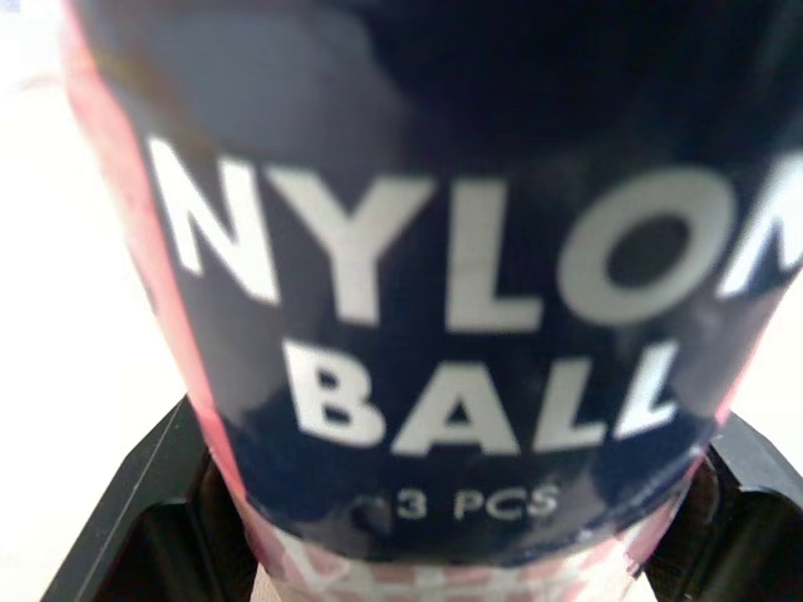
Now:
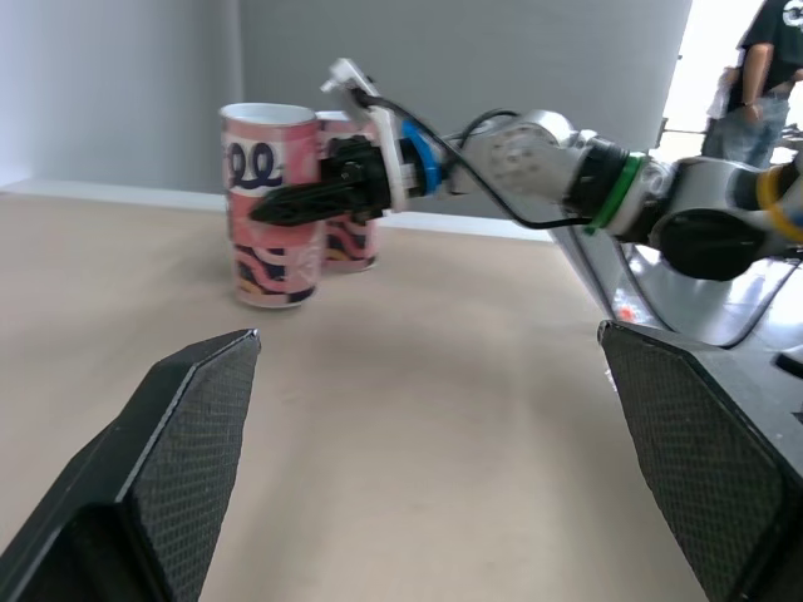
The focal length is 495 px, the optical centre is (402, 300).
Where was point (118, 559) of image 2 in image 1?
on the gripper
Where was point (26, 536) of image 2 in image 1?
on the gripper
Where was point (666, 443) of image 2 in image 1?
on the gripper
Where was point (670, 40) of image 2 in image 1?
out of view
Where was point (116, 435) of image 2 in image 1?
on the gripper
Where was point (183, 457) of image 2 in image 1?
on the gripper
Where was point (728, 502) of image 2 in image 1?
on the gripper
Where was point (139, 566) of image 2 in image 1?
on the gripper
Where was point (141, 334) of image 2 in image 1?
out of view
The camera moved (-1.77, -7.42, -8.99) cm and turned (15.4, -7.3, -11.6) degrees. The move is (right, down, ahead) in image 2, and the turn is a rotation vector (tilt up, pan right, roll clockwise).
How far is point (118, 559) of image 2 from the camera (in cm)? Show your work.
In image 1: it moves with the camera, so can't triangulate
Estimated depth ≈ 5.7 cm
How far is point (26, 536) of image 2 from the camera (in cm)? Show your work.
In image 1: it moves with the camera, so can't triangulate
Estimated depth ≈ 5.3 cm
